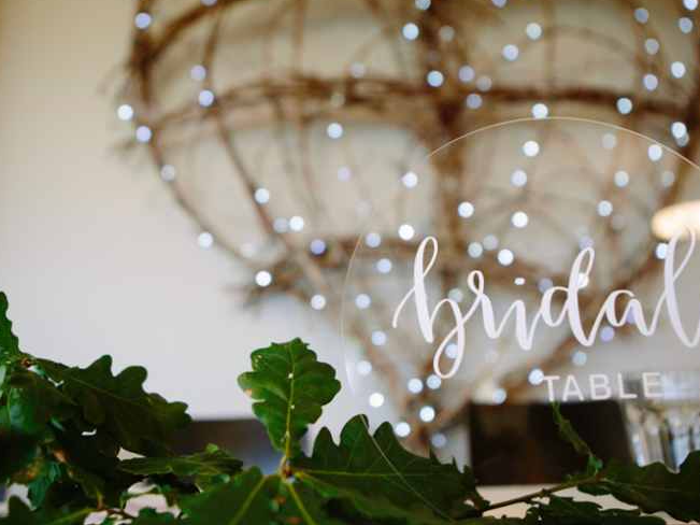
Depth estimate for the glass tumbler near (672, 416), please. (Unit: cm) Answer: roughly 55.9 centimeters
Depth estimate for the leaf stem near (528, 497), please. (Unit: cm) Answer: roughly 39.5 centimeters
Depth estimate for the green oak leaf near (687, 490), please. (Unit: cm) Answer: roughly 41.9 centimeters
